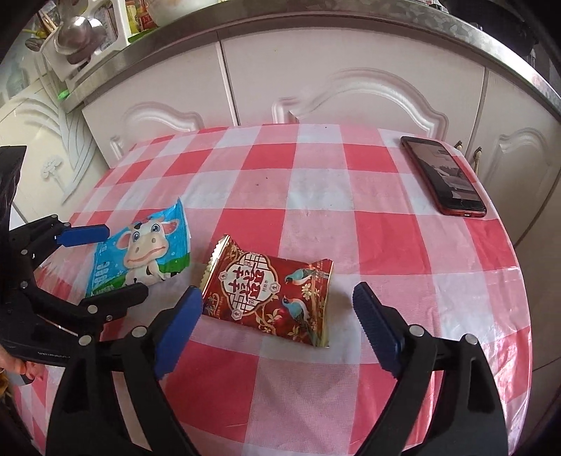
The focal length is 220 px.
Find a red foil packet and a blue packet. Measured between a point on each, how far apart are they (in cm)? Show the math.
Red foil packet: pixel (277, 296), depth ≈ 11.5 cm
Blue packet: pixel (150, 250), depth ≈ 14.7 cm
Offset in the image plane ≈ 10.1 cm
Depth offset = 14.7 - 11.5 = 3.2 cm
Total distance = sqrt(offset in the image plane^2 + depth offset^2) = sqrt(10.1^2 + 3.2^2) = 10.6 cm
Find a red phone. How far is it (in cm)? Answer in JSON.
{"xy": [454, 195], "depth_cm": 15.4}
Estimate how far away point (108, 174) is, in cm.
30.2
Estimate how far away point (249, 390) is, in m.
0.09
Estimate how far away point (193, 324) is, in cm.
9.7
